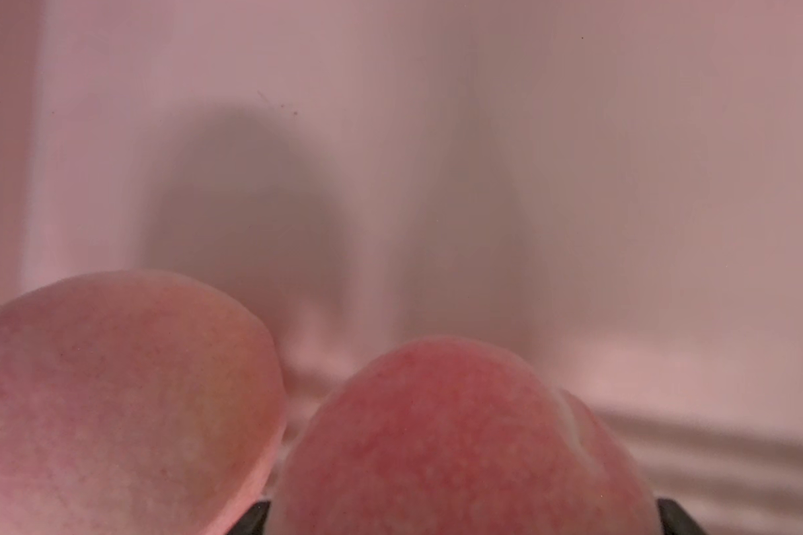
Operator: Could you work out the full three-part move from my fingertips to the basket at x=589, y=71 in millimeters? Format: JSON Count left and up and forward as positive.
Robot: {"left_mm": -42, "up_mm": 77, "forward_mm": 92}
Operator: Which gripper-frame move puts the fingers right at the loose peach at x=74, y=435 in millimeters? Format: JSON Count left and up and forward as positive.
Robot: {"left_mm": 79, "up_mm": 19, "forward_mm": 4}
